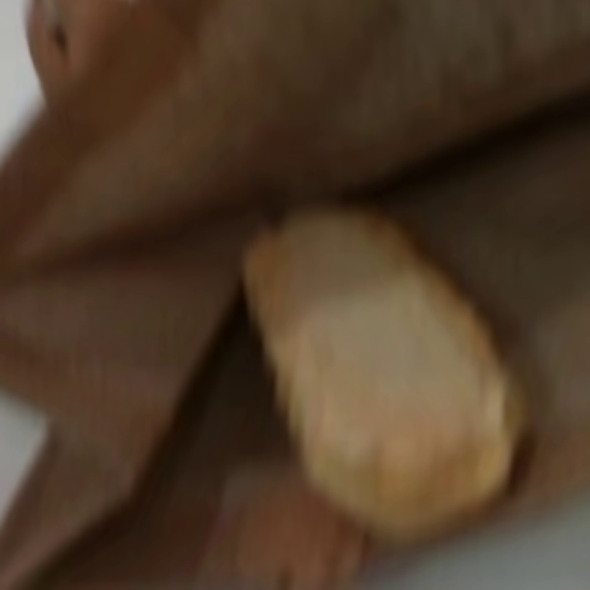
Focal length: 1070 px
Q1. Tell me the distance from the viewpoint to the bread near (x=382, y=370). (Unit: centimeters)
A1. Roughly 30.5 centimeters.

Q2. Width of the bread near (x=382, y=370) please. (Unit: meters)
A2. Probably around 0.065 meters.

